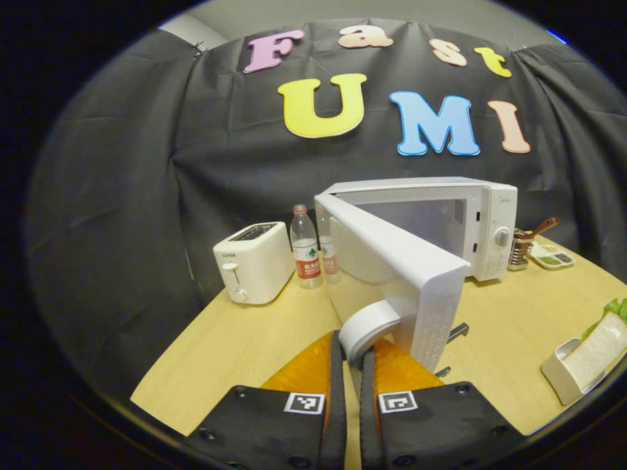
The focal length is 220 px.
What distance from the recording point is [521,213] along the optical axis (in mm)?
636

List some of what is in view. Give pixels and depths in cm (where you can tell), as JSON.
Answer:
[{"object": "light wooden table", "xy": [240, 340], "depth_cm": 38.9}, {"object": "small dish", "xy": [552, 258]}, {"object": "metal utensil holder", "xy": [519, 249], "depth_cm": 39.1}, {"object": "white toaster", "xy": [254, 261], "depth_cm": 49.5}, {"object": "white microwave", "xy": [458, 217], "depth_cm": 42.5}]

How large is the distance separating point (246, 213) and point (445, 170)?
0.801m

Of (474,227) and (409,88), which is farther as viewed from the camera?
(409,88)

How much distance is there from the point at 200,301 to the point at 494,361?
1.089 m

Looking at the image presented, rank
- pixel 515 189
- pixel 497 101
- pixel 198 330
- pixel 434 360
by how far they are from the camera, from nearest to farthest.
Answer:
pixel 434 360, pixel 515 189, pixel 198 330, pixel 497 101

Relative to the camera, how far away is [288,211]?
81.6 centimetres

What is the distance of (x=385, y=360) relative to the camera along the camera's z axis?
3.70 inches

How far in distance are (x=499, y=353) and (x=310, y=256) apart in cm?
50.3

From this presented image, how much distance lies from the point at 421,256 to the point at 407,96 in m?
0.874

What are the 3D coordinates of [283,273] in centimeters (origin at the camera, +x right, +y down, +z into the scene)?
(-8.8, 12.3, 61.2)

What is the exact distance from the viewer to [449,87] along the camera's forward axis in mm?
578

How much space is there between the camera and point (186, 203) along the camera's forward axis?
0.855 meters

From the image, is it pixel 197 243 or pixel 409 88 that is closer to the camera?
pixel 409 88

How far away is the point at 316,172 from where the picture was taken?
76.8 cm

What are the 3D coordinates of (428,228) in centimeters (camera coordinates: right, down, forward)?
(30.2, -1.9, 51.7)

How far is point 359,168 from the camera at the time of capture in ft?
2.440

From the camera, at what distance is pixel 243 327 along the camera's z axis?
43.4 centimetres
